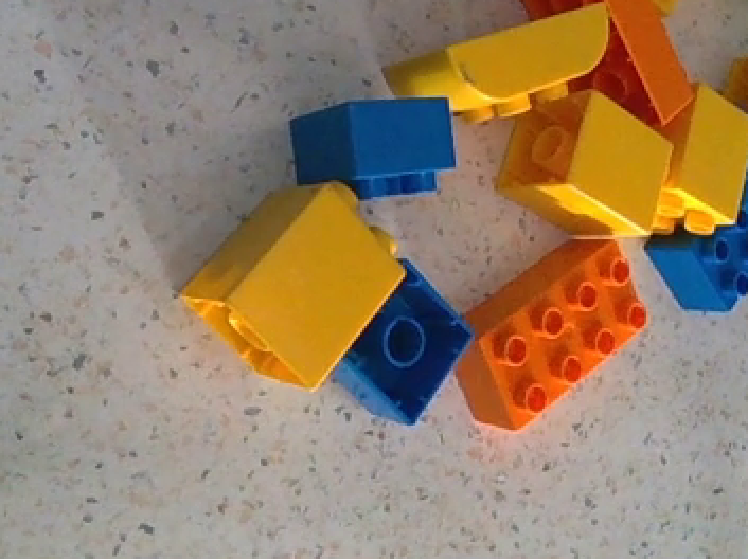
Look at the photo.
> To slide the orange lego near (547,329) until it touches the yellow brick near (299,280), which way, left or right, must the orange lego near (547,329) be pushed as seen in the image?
left
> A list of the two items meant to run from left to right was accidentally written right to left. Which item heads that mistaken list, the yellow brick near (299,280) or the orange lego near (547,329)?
the orange lego
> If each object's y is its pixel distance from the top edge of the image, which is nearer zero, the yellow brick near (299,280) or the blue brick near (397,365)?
the yellow brick
